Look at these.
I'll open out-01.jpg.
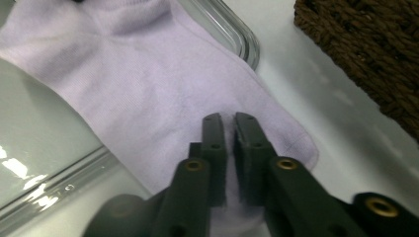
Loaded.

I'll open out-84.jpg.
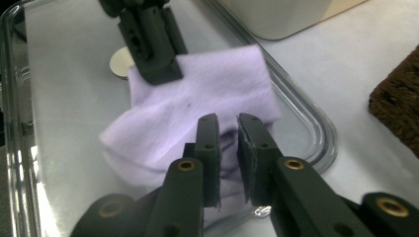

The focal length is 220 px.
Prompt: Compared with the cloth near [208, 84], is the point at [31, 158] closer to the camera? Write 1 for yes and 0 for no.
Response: 0

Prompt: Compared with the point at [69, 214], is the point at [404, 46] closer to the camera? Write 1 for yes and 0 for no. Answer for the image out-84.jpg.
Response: 0

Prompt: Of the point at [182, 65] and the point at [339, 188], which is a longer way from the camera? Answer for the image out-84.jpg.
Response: the point at [339, 188]

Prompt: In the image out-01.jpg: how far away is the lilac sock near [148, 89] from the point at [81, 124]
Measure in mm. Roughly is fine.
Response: around 47 mm

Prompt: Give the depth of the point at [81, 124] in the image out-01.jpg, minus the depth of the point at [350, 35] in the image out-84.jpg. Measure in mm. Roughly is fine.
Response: -70 mm

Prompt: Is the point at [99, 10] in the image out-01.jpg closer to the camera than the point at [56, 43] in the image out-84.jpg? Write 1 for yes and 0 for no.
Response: 1

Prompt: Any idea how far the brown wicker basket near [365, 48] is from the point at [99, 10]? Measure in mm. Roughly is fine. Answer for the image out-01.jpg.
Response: around 147 mm

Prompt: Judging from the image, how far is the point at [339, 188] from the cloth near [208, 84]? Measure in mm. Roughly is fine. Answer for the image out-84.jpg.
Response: around 101 mm

